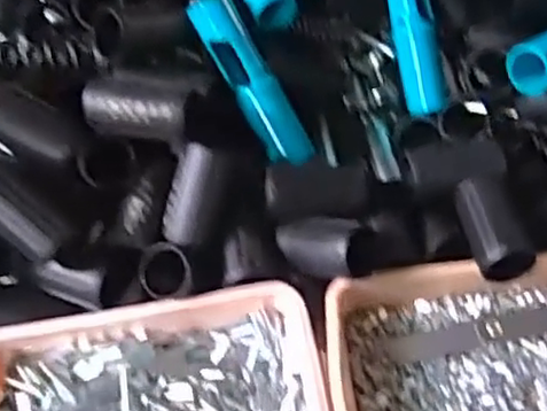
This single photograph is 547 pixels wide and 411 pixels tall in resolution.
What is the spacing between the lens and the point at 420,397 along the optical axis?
0.448 metres

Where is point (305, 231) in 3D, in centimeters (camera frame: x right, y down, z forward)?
(2.0, 1.6, 46.0)

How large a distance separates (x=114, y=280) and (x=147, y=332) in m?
0.038

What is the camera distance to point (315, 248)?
44.9cm

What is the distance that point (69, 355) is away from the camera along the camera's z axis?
18.06 inches

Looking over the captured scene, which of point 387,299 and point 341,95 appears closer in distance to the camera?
point 387,299

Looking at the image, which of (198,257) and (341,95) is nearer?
(198,257)

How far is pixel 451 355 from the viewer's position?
0.458m

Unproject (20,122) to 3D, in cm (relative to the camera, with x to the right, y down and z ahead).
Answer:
(-14.7, -4.8, 44.9)

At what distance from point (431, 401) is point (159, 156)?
226 millimetres

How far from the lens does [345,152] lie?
1.755ft

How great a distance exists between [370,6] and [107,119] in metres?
0.234

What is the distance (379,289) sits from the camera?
467 millimetres

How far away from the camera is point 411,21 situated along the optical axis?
1.755 ft

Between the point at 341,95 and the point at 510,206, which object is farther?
the point at 341,95

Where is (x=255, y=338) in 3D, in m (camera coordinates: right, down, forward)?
(-0.011, 0.081, 0.460)

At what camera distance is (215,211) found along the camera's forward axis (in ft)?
1.535

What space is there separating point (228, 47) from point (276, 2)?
0.044 meters

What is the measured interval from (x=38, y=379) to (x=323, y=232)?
19.0 cm

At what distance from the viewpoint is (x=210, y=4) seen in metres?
0.484

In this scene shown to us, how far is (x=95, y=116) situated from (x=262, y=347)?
169 millimetres
